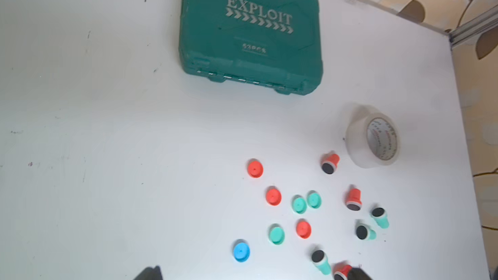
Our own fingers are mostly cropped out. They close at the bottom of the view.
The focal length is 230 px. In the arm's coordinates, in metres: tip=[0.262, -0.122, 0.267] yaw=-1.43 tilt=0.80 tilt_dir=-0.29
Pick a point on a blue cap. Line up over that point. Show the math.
Blue cap: at (241, 250)
Going straight down, the gripper lands at: (183, 230)
Offset right in the picture ≈ 0.088 m
Offset up in the picture ≈ -0.031 m
Picture right, in the arm's axes = (cos(yaw), sin(yaw)) = (cos(-1.43), sin(-1.43)) = (0.140, -0.990)
Picture up, in the arm's axes = (-sin(yaw), cos(yaw)) = (0.990, 0.140)
Move = offset right × picture right + offset up × picture up = 0.088 × (0.140, -0.990) + (-0.031) × (0.990, 0.140) = (-0.018, -0.091) m
Target = tip + move = (0.262, -0.122) + (-0.018, -0.091) = (0.244, -0.213) m
Distance to move = √((-0.018)² + (-0.091)²) = 0.093 m
Lined up already (within 0.02 m)? 0.093 ≥ 0.02, so no
